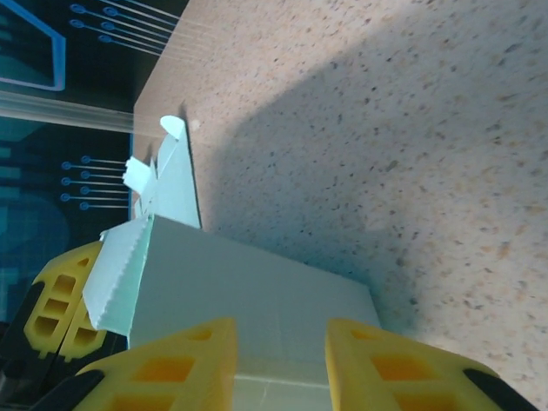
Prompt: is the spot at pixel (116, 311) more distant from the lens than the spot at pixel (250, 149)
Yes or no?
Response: No

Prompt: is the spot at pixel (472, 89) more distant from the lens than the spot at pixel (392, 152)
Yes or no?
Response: No

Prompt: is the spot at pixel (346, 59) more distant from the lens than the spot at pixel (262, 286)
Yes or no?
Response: Yes

